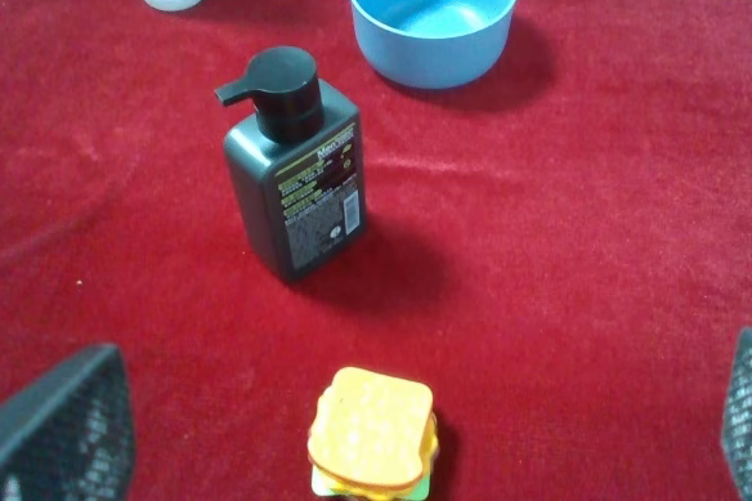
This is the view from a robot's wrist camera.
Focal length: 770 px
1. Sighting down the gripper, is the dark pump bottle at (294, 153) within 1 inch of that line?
No
